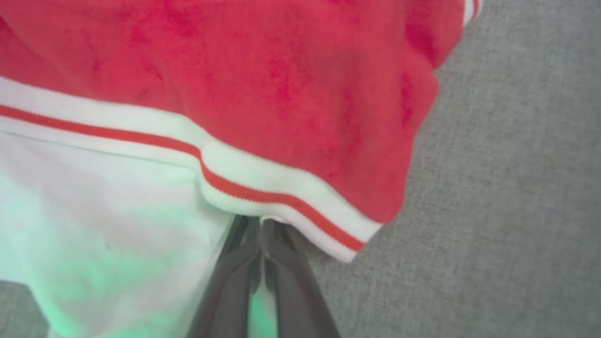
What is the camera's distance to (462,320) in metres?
0.09

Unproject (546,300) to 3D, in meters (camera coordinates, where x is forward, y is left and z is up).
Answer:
(0.096, -0.074, -0.040)

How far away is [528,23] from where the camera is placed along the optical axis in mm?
103

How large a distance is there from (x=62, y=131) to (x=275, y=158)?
0.251 feet

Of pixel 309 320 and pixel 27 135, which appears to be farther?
pixel 27 135

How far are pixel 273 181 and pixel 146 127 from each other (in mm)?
48

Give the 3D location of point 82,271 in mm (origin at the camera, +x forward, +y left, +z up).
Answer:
(81, 65, -31)

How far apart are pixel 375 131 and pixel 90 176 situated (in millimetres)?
95

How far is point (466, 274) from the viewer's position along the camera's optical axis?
0.09m

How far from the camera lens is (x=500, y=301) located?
9.5 centimetres

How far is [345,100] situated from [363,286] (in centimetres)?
5.6

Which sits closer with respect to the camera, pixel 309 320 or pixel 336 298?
pixel 309 320

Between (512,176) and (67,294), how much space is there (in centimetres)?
14.0

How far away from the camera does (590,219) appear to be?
99 mm

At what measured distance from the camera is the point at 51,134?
9.3 centimetres

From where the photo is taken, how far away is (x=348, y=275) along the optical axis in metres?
0.09

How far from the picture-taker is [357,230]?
90 mm

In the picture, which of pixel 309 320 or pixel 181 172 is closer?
pixel 309 320

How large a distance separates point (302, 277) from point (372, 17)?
0.08 meters

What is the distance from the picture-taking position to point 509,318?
0.09 metres

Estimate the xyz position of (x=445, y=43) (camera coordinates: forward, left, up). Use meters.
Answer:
(0.095, -0.045, 0.039)
